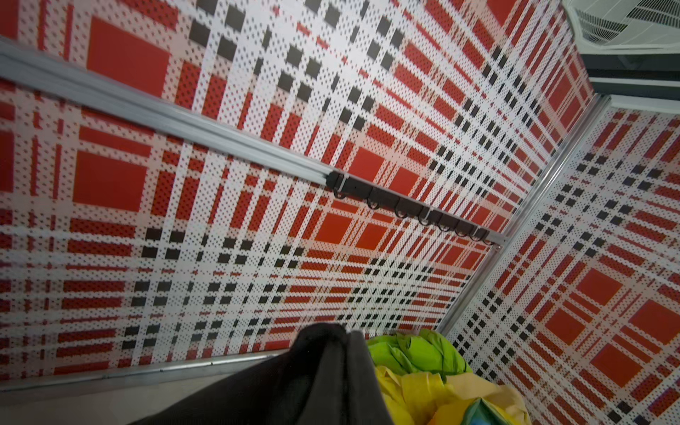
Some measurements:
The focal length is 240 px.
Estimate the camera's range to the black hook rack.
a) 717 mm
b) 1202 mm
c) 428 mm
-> c
